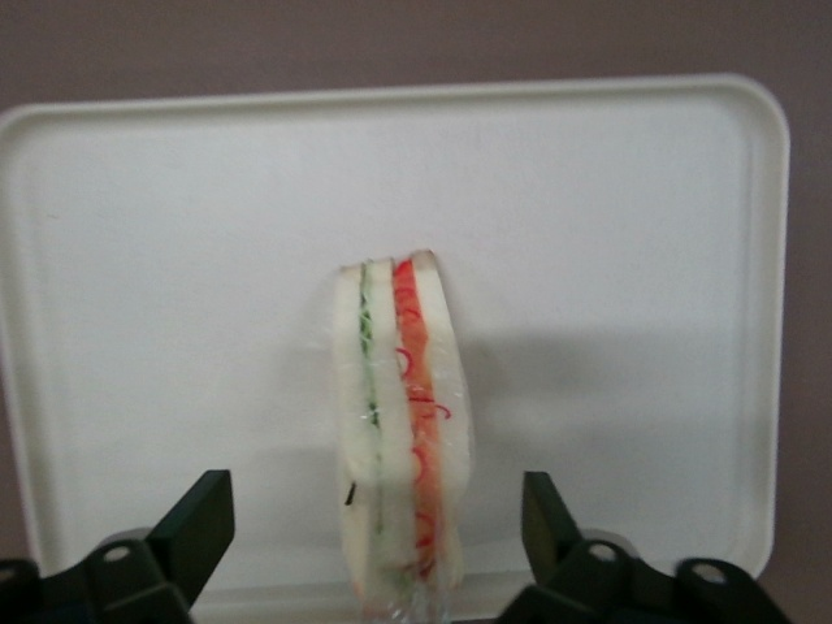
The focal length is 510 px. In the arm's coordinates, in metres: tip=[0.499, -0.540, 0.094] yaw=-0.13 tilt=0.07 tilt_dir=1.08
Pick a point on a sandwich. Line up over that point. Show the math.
Sandwich: pixel (397, 430)
Where the gripper would land: (383, 463)
Error right in the image: about 0.005 m
Error up in the image: about 0.010 m
Image right, in the arm's axes = (cos(yaw), sin(yaw)) = (cos(-0.13), sin(-0.13)) = (0.992, -0.130)
Image up, in the arm's axes = (-sin(yaw), cos(yaw)) = (0.130, 0.992)
Move = error right * image right + error up * image up = 0.005 * (0.992, -0.130) + 0.010 * (0.130, 0.992) = (0.006, 0.009) m
Goal = tip + move = (0.499, -0.540) + (0.006, 0.009) = (0.505, -0.531) m
Distance to move = sqrt(0.006^2 + 0.009^2) = 0.011 m
Lined up already (within 0.02 m)? 0.011 < 0.02, so yes
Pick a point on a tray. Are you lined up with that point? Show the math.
Tray: pixel (169, 261)
Where the gripper would land: (383, 463)
Error right in the image: about -0.106 m
Error up in the image: about 0.072 m
Image right, in the arm's axes = (cos(yaw), sin(yaw)) = (cos(-0.13), sin(-0.13)) = (0.992, -0.130)
Image up, in the arm's axes = (-sin(yaw), cos(yaw)) = (0.130, 0.992)
Move = error right * image right + error up * image up = -0.106 * (0.992, -0.130) + 0.072 * (0.130, 0.992) = (-0.096, 0.085) m
Goal = tip + move = (0.499, -0.540) + (-0.096, 0.085) = (0.403, -0.455) m
Distance to move = sqrt((-0.096)^2 + 0.085^2) = 0.128 m
Lined up (within 0.02 m)? 0.128 >= 0.02, so no
